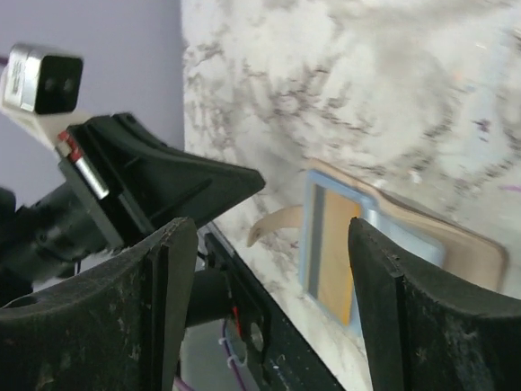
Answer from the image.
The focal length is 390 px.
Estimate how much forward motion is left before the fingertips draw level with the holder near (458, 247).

1.1cm

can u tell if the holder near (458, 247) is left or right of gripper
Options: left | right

right

